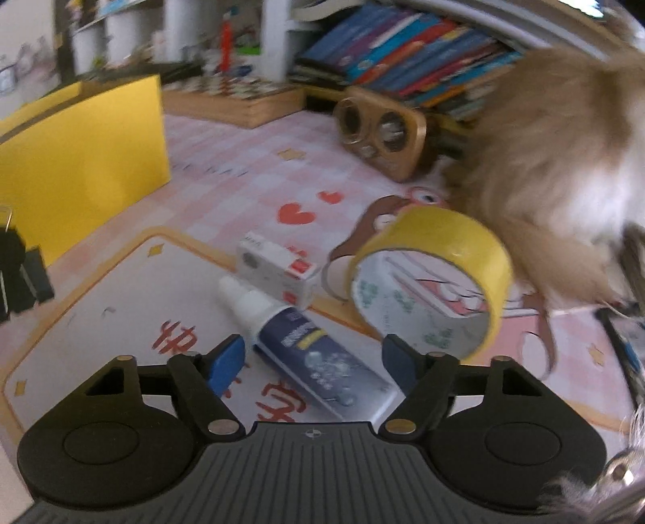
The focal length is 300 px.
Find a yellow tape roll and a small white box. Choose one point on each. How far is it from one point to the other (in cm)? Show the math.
Yellow tape roll: at (435, 274), depth ≈ 22.6 cm
Small white box: at (278, 270), depth ≈ 17.6 cm
Offset across the image ≈ 11.9 cm
Depth offset = 22.6 - 17.6 = 5.0 cm
Distance = √(offset across the image² + depth offset²) = √(11.9² + 5.0²) = 12.9 cm
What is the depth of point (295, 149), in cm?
36.1
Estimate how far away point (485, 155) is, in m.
0.27
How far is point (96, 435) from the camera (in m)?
0.04
